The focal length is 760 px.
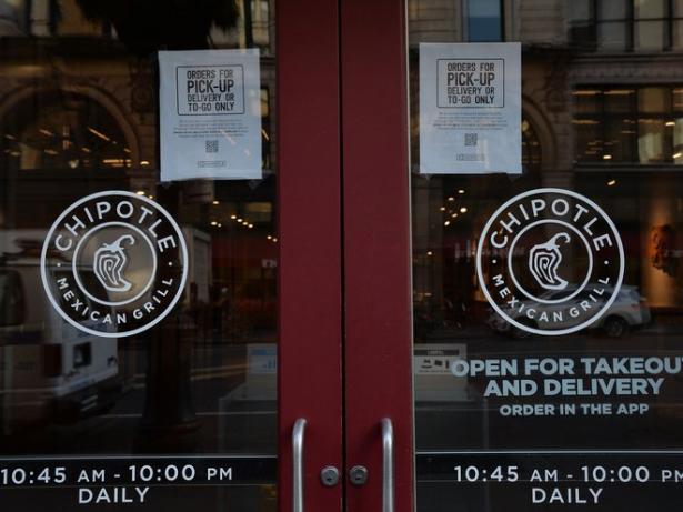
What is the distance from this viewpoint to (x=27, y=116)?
116 inches

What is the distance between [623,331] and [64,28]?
2.40m

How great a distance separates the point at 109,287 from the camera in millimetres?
2773

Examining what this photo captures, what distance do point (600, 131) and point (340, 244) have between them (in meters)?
1.08

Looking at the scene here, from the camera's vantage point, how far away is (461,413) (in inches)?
106

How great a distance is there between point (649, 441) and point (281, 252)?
1.49 metres

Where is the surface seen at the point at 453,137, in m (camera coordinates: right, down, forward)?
(0.41, -0.43, 2.75)

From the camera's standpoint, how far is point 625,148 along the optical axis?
9.16 ft

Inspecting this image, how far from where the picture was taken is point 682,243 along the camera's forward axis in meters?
2.75

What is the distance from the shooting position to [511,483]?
2.72 metres

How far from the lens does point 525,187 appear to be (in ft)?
9.07

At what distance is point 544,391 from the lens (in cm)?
273

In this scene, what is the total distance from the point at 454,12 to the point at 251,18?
750mm

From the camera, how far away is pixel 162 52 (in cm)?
286

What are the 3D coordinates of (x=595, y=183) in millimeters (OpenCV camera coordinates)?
(924, -262, 2754)

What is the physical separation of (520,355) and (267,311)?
92 cm

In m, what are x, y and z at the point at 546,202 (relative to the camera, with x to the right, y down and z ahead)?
(0.75, -0.19, 2.77)

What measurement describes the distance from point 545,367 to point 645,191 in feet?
2.44
